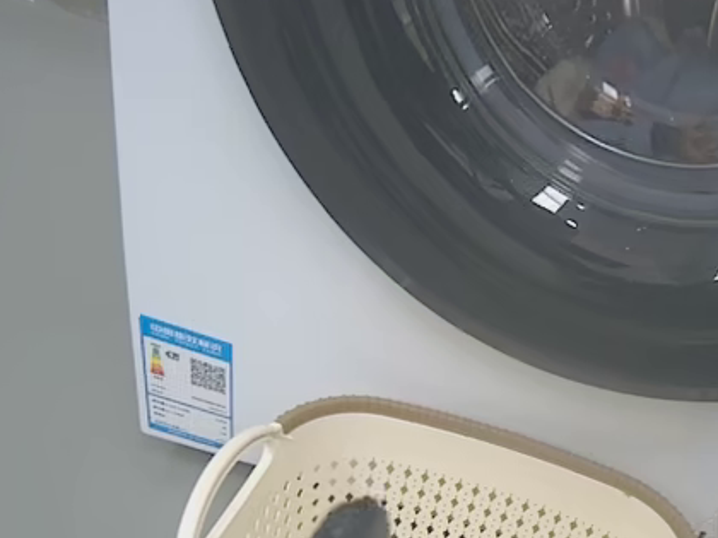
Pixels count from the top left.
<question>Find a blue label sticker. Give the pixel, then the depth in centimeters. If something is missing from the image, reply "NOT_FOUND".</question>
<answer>(183, 385), 63cm</answer>
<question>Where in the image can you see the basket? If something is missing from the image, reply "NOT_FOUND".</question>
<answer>(441, 431)</answer>
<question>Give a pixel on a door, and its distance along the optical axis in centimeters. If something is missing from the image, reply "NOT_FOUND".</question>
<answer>(341, 151), 47cm</answer>
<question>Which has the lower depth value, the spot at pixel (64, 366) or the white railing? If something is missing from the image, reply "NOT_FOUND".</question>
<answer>NOT_FOUND</answer>
